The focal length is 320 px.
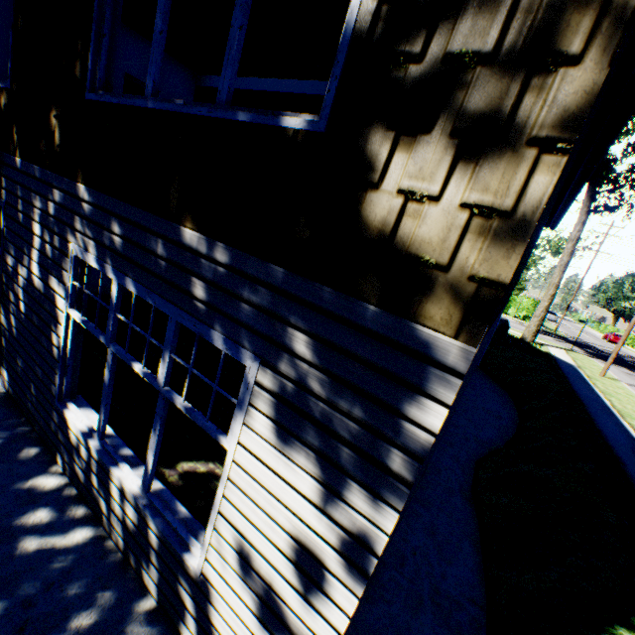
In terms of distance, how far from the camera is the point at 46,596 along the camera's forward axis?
113 inches

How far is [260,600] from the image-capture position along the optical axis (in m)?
2.32

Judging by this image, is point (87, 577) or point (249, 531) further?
point (87, 577)

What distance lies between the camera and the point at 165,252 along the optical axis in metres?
2.64

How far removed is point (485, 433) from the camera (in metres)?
8.72

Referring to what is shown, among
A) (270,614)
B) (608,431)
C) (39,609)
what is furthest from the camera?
(608,431)

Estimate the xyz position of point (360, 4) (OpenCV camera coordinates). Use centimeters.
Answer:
(22, -161, 163)

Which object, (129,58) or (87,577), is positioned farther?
(129,58)

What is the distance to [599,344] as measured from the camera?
126ft

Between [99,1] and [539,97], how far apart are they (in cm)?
386

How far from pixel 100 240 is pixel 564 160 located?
368cm

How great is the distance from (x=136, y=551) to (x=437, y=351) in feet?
12.0

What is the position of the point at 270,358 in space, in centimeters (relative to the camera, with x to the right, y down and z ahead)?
(-31, 27, 212)

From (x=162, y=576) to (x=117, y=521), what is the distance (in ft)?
2.68

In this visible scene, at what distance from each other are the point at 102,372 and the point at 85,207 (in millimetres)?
4044

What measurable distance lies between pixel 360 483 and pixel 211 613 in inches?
80.6

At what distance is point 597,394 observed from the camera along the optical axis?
1236cm

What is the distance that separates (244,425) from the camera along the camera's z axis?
2.29 m

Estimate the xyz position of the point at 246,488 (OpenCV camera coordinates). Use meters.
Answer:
(-0.52, 1.25, 2.32)

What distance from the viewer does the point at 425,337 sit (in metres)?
1.58

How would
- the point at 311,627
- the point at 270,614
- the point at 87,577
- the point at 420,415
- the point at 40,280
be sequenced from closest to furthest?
1. the point at 420,415
2. the point at 311,627
3. the point at 270,614
4. the point at 87,577
5. the point at 40,280

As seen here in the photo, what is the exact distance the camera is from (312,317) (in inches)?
75.7

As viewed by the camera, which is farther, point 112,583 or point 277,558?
point 112,583
